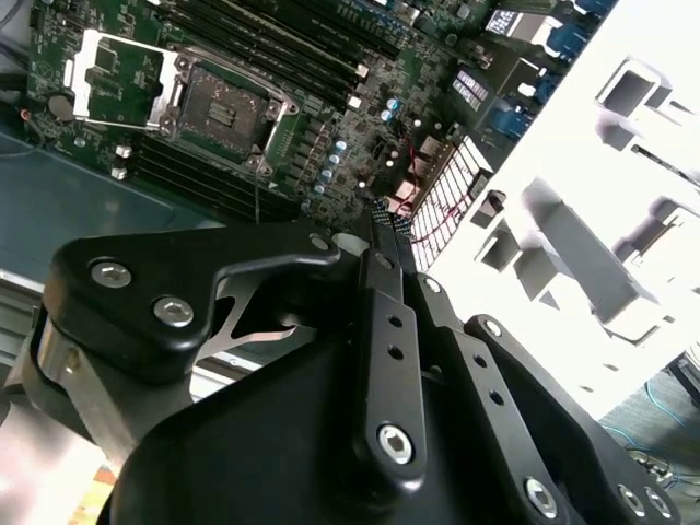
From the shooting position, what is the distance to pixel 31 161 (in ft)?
1.09

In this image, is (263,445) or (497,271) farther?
(497,271)

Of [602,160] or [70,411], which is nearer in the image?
[70,411]

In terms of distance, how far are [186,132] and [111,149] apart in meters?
0.07

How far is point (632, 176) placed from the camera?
14.21 inches

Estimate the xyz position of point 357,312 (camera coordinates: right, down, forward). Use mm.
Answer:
(2, 11, 96)

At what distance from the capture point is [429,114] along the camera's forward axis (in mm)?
325

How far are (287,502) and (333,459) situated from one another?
0.41 inches

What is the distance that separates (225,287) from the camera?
0.09 metres

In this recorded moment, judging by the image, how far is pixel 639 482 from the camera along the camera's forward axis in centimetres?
8.0

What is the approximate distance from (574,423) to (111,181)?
377 millimetres

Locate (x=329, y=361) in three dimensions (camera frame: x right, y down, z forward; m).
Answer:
(-0.003, 0.019, 0.083)

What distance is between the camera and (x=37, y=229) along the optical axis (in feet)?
0.93

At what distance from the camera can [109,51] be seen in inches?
12.32

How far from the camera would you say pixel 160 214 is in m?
0.35

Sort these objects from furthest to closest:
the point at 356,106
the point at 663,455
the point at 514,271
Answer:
1. the point at 663,455
2. the point at 514,271
3. the point at 356,106

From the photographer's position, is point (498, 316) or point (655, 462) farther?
point (655, 462)

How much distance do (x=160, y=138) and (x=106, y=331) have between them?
316 millimetres

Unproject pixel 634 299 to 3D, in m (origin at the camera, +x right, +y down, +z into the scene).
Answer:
(0.173, 0.023, 0.259)

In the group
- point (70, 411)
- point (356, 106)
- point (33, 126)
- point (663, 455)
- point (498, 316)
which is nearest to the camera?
point (70, 411)

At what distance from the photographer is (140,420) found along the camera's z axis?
6.5 centimetres

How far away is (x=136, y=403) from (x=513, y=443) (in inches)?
2.43

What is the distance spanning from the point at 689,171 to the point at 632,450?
197.3 centimetres
